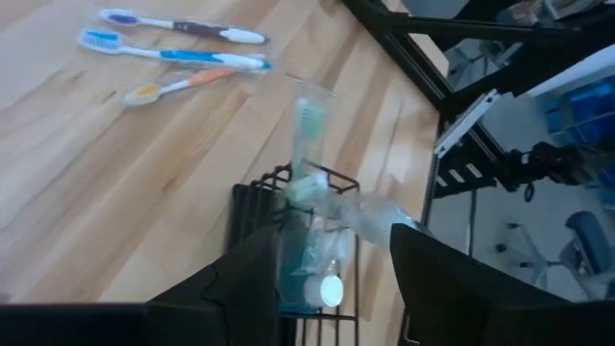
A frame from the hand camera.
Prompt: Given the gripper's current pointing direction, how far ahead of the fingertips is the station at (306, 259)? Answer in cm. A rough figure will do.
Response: 10 cm

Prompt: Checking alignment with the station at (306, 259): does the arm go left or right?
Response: left

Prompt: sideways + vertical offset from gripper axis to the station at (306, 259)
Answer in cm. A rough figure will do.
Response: left by 1 cm, then down by 8 cm

